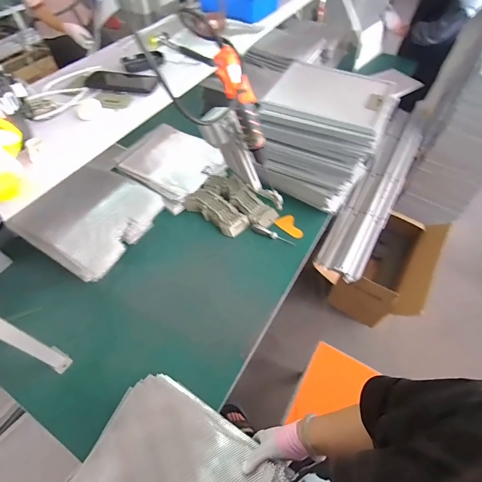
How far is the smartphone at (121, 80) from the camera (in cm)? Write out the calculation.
Opposite edges: (85, 78), (157, 86)
Physical size across the line of sight: about 17.6 cm
Size in pixels = sqrt((157 - 85)^2 + (86 - 78)^2) = 72 px
Focal length: about 300 px
Depth = focal length * physical size / size in pixels = 300 * 17.6 / 72 = 73.3 cm
